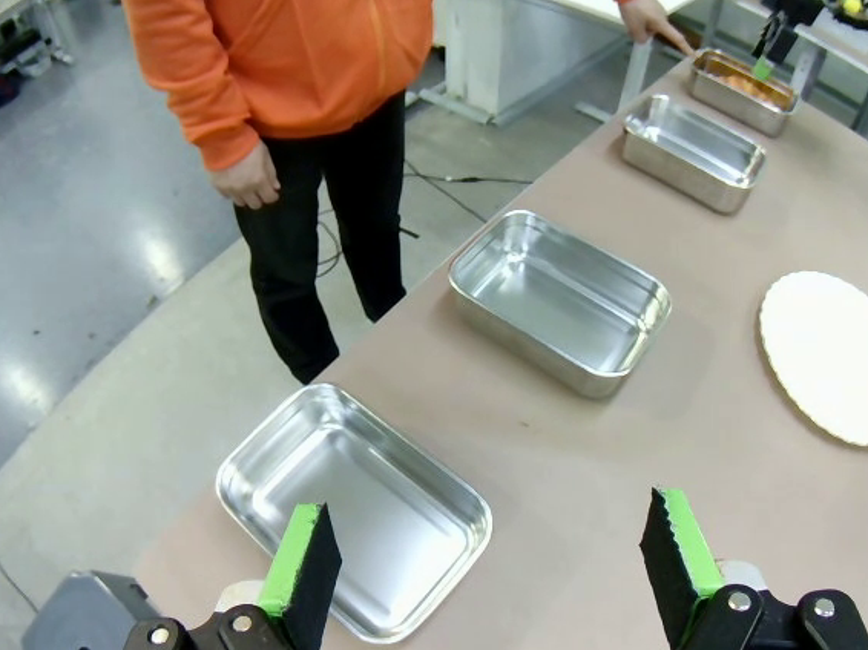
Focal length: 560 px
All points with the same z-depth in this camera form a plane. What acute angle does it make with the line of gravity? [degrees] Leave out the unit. 54
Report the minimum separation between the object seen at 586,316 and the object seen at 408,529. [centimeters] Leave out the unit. 12.5
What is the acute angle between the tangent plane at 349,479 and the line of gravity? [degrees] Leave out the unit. 89
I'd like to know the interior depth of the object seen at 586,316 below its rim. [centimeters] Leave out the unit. 4.9
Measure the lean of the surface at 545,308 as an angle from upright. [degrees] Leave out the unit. 89
